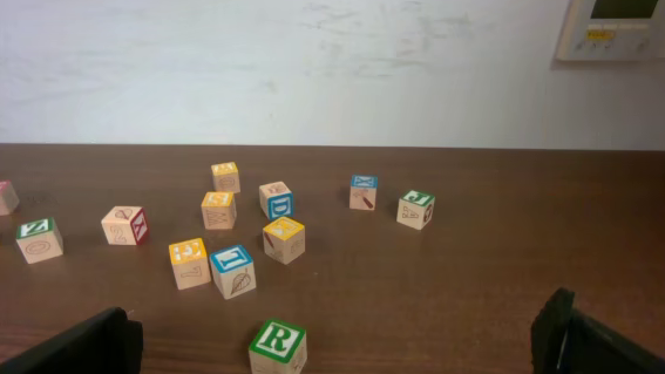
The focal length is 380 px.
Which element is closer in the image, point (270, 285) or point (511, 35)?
point (270, 285)

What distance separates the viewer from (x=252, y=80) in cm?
57.1

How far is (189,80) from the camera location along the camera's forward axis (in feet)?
1.867

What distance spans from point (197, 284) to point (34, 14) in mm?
483

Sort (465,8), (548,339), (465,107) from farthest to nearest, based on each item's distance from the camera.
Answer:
(465,107)
(465,8)
(548,339)

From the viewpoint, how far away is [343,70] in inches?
22.34

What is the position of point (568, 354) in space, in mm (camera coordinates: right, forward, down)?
(50, 82, 36)

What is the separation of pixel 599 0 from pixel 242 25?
1.609 ft

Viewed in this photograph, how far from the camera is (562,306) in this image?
0.088 meters

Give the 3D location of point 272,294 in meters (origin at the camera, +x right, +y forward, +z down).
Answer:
(-0.053, 0.334, 0.096)

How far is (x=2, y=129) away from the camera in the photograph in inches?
23.61

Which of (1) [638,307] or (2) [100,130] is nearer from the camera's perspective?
(1) [638,307]

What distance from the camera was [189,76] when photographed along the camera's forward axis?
566 mm

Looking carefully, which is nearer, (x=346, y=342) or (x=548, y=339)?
(x=548, y=339)

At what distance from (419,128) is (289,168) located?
0.220 m

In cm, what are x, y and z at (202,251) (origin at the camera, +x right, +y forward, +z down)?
(-11.7, 33.6, 5.8)

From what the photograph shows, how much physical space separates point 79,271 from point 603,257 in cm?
51.9

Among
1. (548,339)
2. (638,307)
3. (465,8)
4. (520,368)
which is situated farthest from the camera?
(465,8)

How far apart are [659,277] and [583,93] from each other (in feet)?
1.087

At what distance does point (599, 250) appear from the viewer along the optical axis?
0.401 metres

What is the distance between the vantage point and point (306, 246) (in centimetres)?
39.4

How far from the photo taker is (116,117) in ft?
1.953

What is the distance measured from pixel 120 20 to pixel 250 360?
20.07 inches
